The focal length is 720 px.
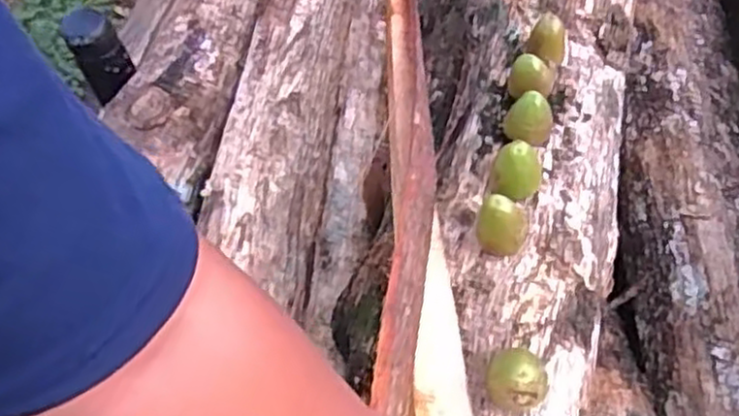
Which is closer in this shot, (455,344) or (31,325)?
(31,325)

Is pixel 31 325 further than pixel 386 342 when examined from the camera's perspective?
No

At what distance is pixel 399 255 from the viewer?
0.59 m

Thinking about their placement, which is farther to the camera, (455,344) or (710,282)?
(710,282)

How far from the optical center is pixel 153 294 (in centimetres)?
30.3

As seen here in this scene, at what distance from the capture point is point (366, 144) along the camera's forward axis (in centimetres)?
97.5

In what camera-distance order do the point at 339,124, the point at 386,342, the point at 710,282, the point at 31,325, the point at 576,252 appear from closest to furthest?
the point at 31,325 < the point at 386,342 < the point at 576,252 < the point at 710,282 < the point at 339,124

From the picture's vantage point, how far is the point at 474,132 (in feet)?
2.31

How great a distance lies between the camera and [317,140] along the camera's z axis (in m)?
0.94

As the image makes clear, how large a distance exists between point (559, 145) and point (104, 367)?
1.578ft

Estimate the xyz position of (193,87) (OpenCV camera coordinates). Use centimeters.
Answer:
(-23.1, -16.7, 102.6)

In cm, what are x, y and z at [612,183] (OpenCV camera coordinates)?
(24.7, -2.4, 69.6)

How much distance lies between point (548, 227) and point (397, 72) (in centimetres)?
23.9

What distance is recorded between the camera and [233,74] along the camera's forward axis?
3.489 feet

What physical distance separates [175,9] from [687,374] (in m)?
0.89

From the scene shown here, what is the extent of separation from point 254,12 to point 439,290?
65.6 cm

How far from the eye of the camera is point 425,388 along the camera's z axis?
1.828ft

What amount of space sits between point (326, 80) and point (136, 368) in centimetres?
72.9

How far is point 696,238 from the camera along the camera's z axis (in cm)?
71.7

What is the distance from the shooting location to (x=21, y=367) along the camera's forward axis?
281 millimetres

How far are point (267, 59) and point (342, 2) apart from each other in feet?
0.58

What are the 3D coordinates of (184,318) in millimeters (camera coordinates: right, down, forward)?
(-72, 44, 319)

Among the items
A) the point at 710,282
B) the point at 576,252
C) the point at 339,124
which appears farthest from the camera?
the point at 339,124
